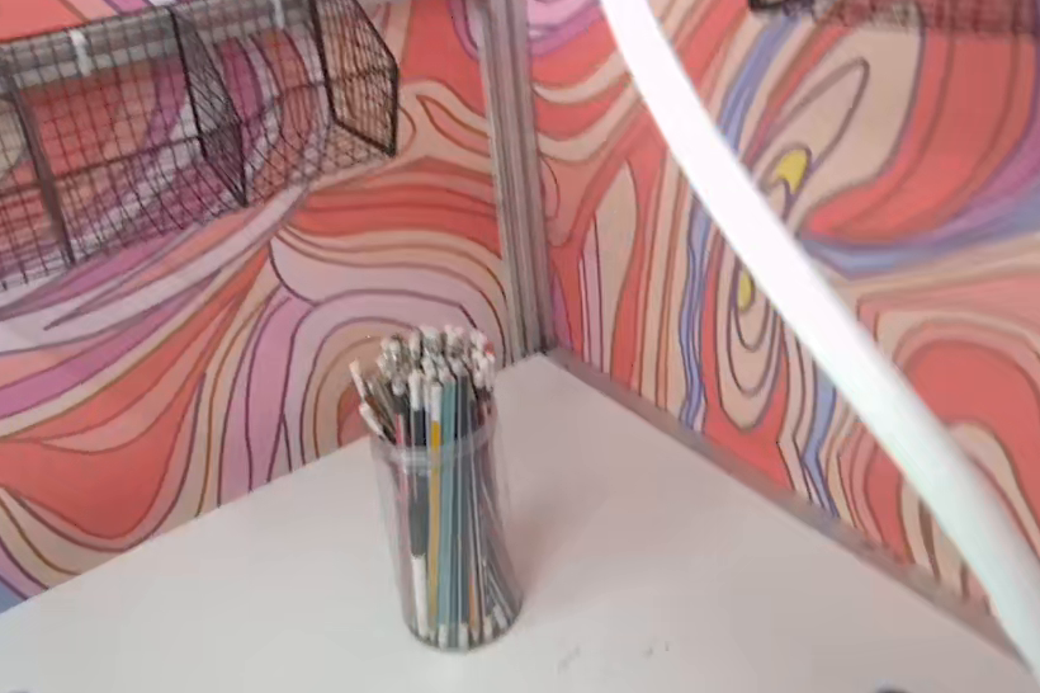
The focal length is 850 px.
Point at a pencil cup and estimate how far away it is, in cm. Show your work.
Position in the image: (440, 485)
Edge pixels: (389, 549), (502, 530)
Apparent size = √((502 − 389)² + (549 − 530)²) = 115 px
Actual size ≈ 7.3 cm
Depth = focal length × actual size ÷ apparent size = 850 × 7.3 ÷ 115 = 54.0 cm
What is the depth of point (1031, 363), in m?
0.497
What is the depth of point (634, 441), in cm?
73.5
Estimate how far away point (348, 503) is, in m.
0.714
